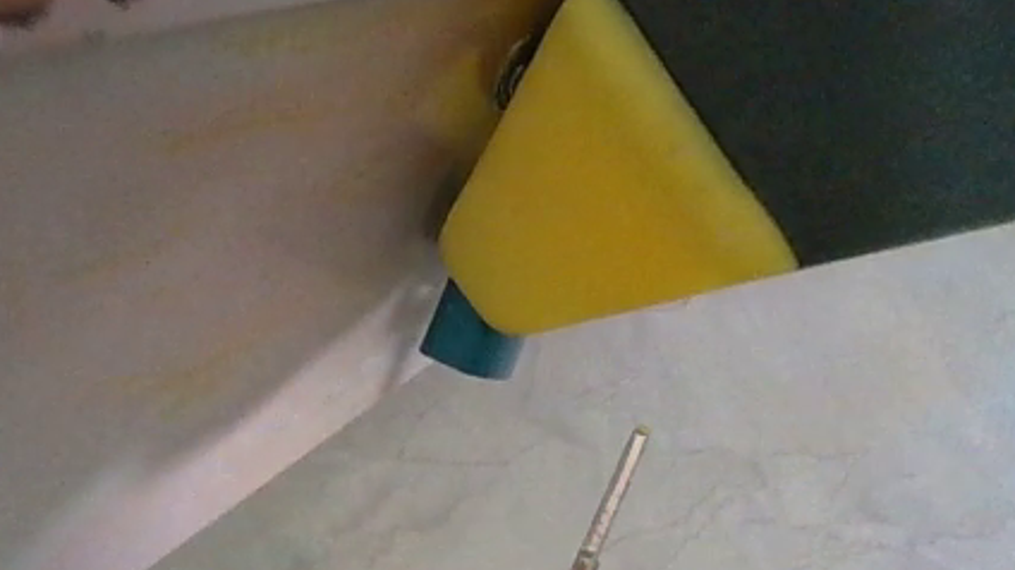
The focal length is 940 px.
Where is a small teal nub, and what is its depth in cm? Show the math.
Pixel: (477, 336)
Opposite edges: (433, 316), (515, 357)
Apparent size = √((515 − 433)² + (357 − 316)²) = 92 px
Real size ≈ 1.2 cm
Distance from the camera = focal length × real size ÷ apparent size = 940 × 1.2 ÷ 92 = 12.3 cm
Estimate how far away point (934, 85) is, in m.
0.076
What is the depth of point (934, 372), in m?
0.405
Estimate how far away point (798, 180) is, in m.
0.084
